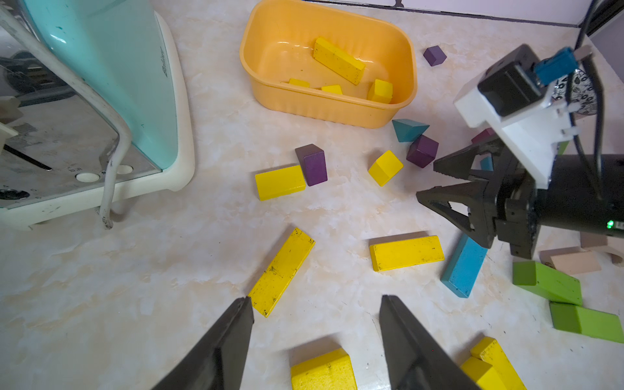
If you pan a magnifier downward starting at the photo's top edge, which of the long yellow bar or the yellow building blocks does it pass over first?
the yellow building blocks
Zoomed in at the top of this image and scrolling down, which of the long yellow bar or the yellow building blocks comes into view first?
the yellow building blocks
